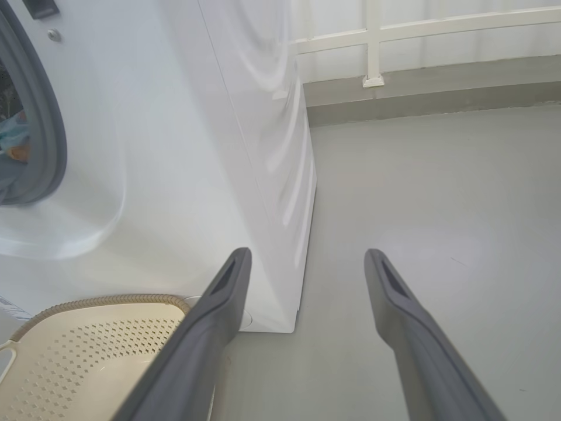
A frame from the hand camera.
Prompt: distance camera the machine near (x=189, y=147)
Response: 24.1 cm

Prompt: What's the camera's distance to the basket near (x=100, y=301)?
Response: 42.6 cm

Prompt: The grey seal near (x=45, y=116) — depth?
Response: 26.9 cm

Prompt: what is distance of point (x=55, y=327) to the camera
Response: 44.3 cm

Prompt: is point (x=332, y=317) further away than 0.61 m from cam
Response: no

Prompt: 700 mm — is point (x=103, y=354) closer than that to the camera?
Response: yes

